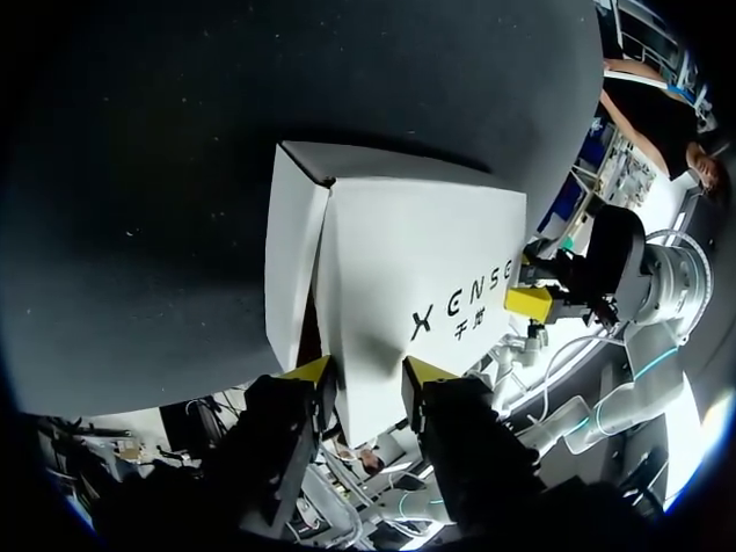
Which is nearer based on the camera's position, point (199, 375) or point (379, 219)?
point (379, 219)

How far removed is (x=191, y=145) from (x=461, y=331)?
19.3 cm

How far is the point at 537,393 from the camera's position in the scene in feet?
13.18

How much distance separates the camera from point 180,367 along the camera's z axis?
0.443 ft

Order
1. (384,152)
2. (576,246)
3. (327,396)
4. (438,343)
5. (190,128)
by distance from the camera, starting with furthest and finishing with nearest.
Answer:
(576,246)
(438,343)
(384,152)
(327,396)
(190,128)

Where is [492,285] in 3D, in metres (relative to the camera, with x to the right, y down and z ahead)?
(0.101, 0.009, 0.182)

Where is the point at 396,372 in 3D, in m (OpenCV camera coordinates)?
(0.016, 0.054, 0.127)

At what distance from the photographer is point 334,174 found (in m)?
0.07

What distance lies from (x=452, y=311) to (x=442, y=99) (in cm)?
13.2

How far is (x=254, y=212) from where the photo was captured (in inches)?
4.10

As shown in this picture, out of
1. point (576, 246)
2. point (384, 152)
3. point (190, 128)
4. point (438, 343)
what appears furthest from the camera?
point (576, 246)

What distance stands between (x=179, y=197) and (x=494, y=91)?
0.21 metres

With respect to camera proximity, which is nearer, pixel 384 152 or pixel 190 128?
pixel 190 128

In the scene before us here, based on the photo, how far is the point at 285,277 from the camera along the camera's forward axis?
0.10 metres

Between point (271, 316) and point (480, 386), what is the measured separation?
0.393 ft

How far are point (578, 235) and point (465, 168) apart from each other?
4764 mm

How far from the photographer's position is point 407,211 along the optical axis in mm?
95

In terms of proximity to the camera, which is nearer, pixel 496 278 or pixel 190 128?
pixel 190 128

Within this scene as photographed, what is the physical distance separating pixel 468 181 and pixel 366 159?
0.219 feet

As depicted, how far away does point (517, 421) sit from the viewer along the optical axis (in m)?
3.99

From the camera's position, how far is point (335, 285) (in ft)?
0.29

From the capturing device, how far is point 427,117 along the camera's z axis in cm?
11.8

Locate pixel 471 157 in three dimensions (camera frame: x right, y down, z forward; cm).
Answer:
(8.3, -9.5, 16.8)
